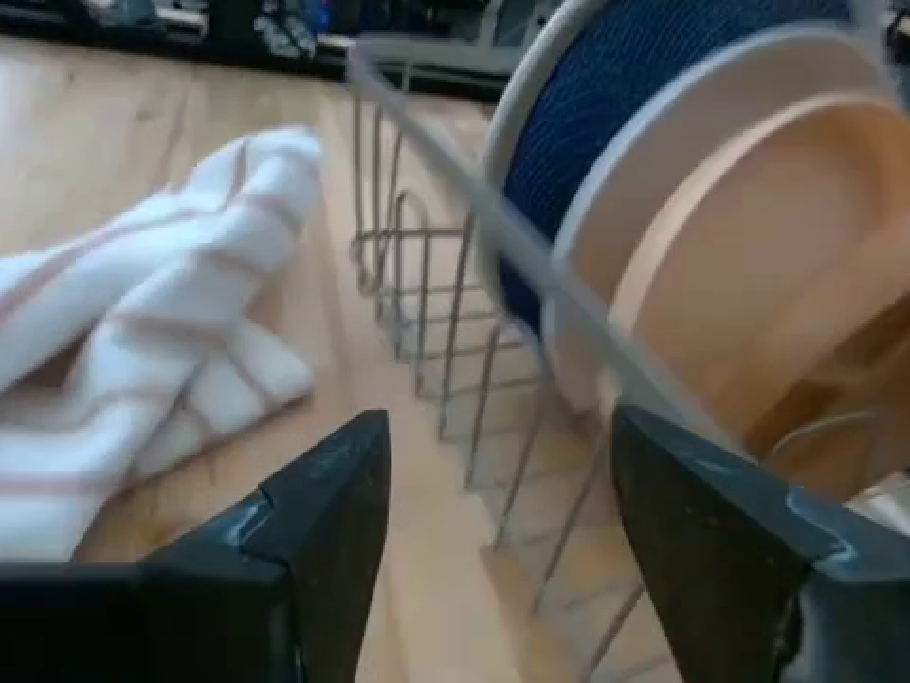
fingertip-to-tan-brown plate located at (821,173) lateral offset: Right by 13.7 cm
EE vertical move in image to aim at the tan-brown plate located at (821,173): Up
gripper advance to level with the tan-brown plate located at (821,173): 14.8 cm
